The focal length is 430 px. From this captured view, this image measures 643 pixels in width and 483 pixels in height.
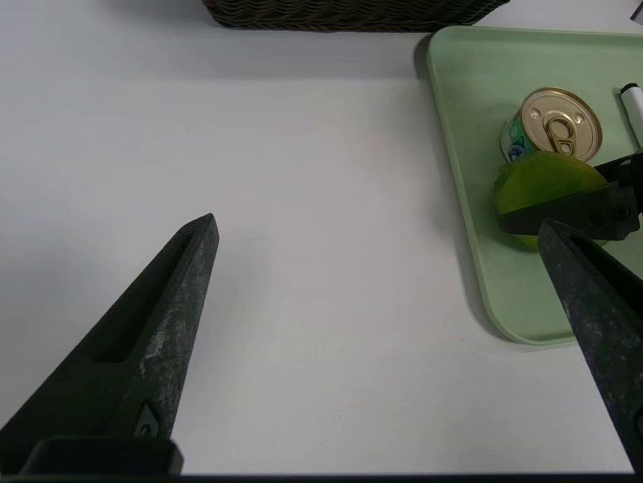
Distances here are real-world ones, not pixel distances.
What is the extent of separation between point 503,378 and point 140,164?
278 millimetres

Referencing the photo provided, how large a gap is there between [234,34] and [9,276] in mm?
232

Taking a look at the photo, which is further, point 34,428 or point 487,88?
point 487,88

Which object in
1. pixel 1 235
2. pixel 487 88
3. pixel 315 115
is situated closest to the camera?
pixel 1 235

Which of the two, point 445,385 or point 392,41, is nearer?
point 445,385

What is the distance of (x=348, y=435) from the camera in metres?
0.251

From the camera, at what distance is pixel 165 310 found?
8.6cm

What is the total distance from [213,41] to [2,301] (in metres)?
0.229

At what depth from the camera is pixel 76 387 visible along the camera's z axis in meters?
0.071

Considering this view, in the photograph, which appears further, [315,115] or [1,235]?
[315,115]

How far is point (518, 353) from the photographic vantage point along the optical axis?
28.2cm

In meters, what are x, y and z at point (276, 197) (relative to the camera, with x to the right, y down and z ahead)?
(-0.030, -0.030, 0.298)

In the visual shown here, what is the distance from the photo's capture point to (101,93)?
30.9cm

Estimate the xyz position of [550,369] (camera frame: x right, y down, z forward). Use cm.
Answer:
(15.4, 8.6, 28.1)

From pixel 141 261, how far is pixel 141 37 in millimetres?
178

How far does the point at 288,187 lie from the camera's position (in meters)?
0.302

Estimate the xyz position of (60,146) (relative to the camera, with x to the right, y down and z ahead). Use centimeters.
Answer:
(-17.1, -6.2, 29.1)

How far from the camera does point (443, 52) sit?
0.364 m

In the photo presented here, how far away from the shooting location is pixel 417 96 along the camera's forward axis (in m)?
0.347

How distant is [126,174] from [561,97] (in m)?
0.318

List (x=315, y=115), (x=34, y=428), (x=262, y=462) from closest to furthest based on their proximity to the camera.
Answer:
(x=34, y=428) → (x=262, y=462) → (x=315, y=115)

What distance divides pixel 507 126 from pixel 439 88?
61mm

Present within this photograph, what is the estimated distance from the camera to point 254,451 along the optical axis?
0.793 ft
